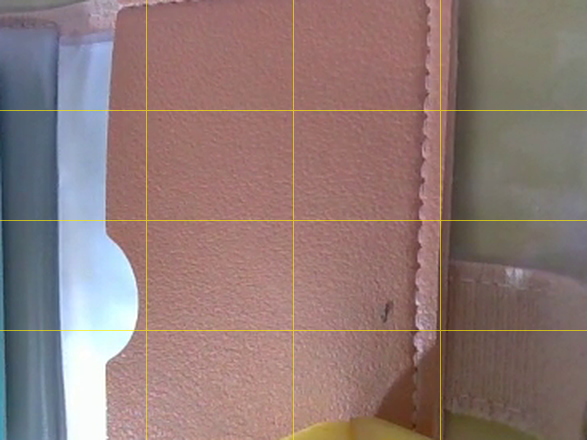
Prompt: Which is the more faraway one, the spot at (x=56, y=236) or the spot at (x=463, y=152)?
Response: The spot at (x=56, y=236)

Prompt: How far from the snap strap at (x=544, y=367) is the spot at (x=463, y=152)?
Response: About 3.1 centimetres

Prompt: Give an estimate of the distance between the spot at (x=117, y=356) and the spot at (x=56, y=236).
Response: About 2.6 centimetres

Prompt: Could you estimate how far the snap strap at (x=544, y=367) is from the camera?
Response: About 8.2 centimetres

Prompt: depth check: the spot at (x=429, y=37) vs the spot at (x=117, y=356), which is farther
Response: The spot at (x=117, y=356)

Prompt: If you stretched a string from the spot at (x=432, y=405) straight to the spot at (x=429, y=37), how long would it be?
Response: About 5.2 centimetres

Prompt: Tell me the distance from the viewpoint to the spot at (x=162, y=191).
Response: About 10.7 centimetres

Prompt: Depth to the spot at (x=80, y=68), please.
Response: About 11.5 centimetres

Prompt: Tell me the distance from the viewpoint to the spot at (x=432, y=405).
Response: About 8.7 centimetres

